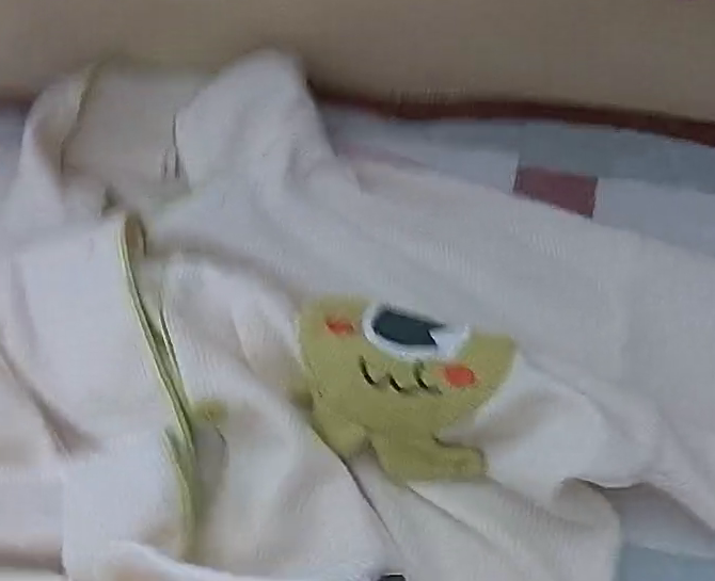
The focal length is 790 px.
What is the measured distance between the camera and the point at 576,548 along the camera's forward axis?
342 millimetres

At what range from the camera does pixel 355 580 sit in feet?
1.15

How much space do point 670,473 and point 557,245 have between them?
5.31 inches

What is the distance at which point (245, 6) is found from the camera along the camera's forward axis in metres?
0.44

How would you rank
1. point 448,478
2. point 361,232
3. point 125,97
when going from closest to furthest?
point 448,478 < point 361,232 < point 125,97

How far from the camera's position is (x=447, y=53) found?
0.44 metres

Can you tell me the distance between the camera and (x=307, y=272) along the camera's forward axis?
0.43 metres

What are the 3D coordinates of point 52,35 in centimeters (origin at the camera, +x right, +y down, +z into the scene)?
(-19.9, -17.5, 48.8)

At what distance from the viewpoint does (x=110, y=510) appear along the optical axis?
387 millimetres

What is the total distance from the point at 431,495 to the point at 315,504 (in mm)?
56

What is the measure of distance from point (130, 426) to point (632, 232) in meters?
0.29

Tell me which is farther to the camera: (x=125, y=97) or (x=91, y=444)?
(x=125, y=97)

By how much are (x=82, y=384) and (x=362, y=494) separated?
17.2 cm

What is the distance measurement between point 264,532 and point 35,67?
0.37 metres

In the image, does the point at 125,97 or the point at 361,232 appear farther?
the point at 125,97

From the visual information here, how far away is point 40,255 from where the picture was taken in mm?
475

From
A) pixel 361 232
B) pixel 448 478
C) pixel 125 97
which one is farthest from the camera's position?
pixel 125 97

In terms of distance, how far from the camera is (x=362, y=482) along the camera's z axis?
37.5 cm

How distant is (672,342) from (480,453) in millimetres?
117

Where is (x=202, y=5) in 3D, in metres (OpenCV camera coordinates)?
(-0.089, -0.169, 0.444)

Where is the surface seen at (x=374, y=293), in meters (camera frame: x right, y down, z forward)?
(0.009, 0.002, 0.419)

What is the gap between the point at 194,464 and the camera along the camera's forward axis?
39.0cm
